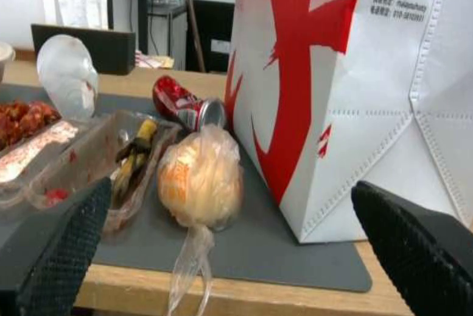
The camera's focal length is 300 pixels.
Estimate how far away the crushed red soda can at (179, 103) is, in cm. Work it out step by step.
True size ≈ 12.6 cm
Edges: (152, 90), (226, 125)
Size in pixels = sqrt((226 - 152)^2 + (125 - 90)^2) = 82 px
Distance = focal length * true size / size in pixels = 300 * 12.6 / 82 = 46.1 cm
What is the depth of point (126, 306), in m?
0.225
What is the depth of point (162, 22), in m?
1.785
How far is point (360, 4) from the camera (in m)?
0.205
